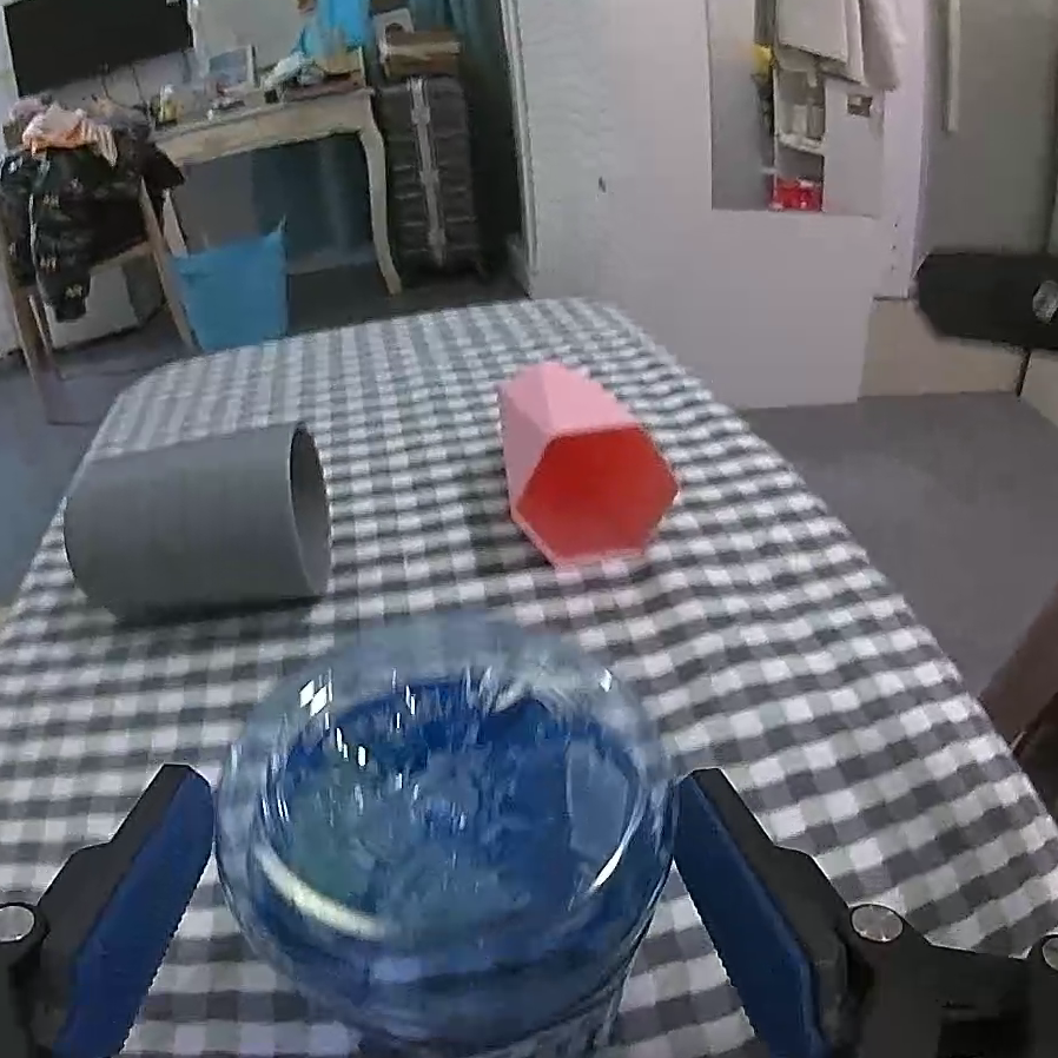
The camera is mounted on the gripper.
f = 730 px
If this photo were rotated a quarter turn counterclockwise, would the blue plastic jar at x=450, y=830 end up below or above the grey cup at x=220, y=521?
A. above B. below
A
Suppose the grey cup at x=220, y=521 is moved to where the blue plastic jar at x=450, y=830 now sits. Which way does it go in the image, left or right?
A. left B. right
B
